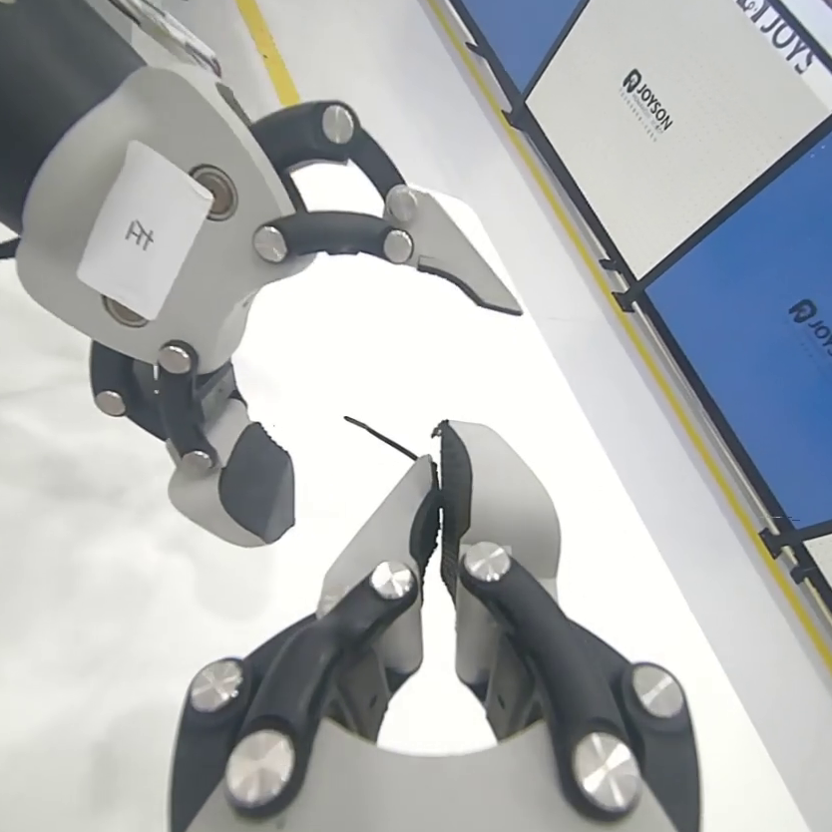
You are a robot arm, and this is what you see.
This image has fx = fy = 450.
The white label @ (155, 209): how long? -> 1.5 in.
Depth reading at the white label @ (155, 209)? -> Its depth is about 4.4 in.
